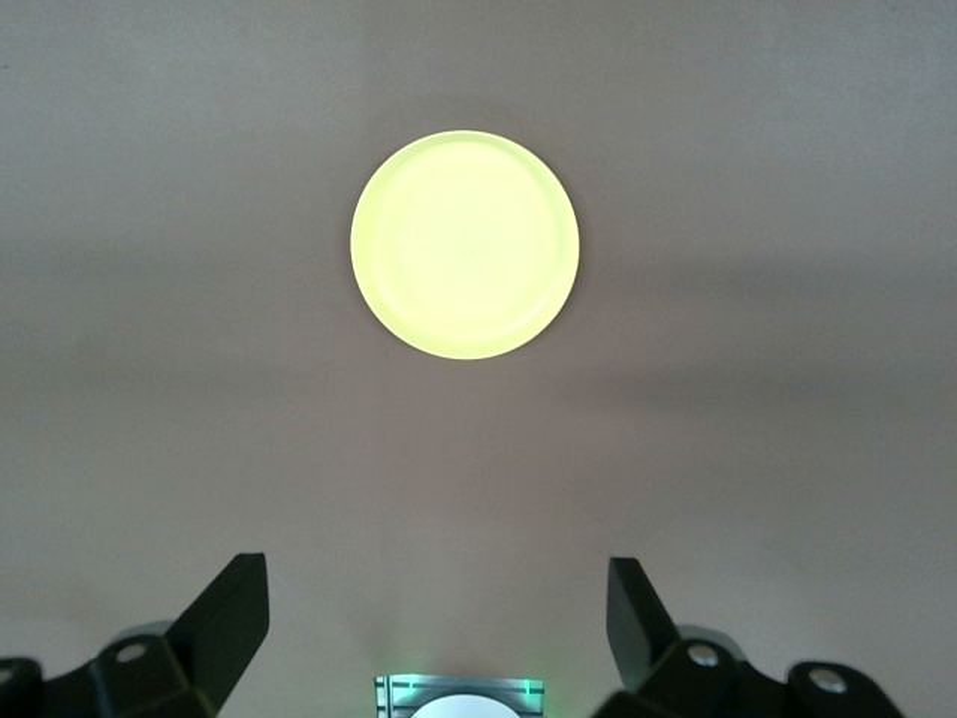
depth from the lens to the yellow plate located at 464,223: 47.4 cm
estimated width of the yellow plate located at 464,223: 18.4 cm
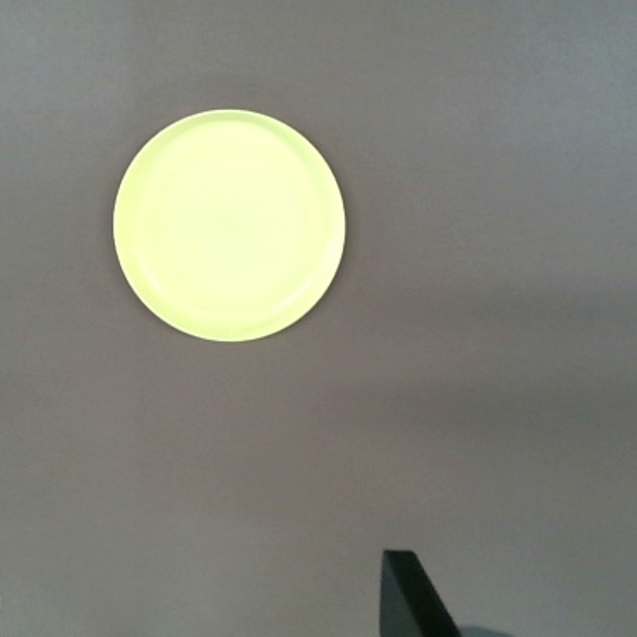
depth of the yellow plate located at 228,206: 53.1 cm
